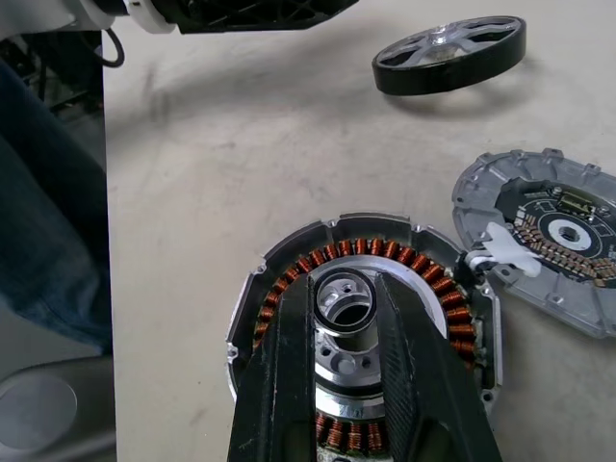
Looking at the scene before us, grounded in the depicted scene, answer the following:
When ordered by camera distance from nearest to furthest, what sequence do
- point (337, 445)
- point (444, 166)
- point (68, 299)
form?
point (337, 445) → point (444, 166) → point (68, 299)

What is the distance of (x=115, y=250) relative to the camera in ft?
0.637

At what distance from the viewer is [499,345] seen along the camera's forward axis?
0.367ft

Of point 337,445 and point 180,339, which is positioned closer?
point 337,445

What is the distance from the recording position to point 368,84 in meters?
0.235

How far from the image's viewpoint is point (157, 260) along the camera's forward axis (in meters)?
0.184

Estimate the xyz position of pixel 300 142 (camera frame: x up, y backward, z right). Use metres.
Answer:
(0.050, -0.215, -0.002)

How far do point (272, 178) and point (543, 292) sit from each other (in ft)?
0.434

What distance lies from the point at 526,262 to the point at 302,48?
222 millimetres

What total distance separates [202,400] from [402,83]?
0.178 m

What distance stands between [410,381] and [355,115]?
180 mm

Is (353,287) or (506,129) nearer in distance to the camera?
(353,287)

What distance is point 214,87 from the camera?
27.1 cm

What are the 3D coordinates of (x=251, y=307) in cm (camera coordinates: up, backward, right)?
(-2.7, -13.3, -1.8)

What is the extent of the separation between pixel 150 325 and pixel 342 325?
0.315ft

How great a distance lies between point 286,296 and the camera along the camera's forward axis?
0.087 m

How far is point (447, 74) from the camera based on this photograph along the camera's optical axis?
18.8 centimetres

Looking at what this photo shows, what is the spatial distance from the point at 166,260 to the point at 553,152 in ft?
0.592

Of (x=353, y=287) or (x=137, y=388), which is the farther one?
(x=137, y=388)

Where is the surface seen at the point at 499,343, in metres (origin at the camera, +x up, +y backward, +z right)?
(-0.033, -0.112, 0.058)

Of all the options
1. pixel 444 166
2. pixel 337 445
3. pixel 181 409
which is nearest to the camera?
pixel 337 445

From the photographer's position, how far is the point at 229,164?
21.6 centimetres

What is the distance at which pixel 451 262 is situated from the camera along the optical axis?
132 mm
